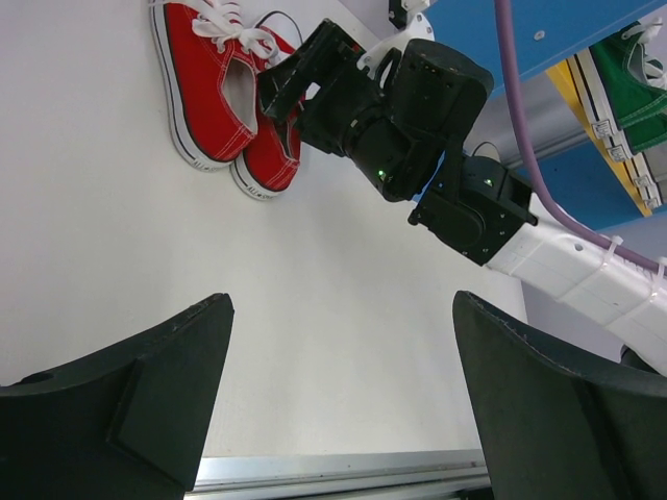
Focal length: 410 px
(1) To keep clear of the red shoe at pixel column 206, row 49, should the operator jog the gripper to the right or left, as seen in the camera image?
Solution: right
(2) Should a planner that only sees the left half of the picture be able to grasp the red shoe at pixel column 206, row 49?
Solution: yes
